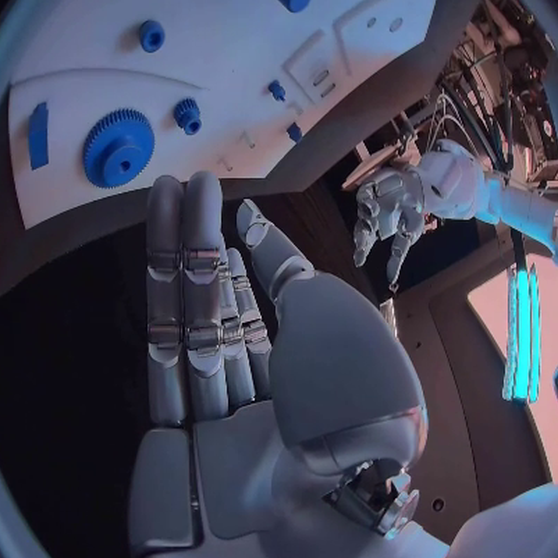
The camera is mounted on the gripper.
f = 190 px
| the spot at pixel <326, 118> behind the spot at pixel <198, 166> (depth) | 95 mm |
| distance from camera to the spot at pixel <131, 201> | 184 mm |
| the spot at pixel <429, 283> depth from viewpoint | 2356 mm |
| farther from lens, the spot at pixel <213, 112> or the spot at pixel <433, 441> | the spot at pixel <433, 441> |
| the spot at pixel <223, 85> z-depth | 135 mm |
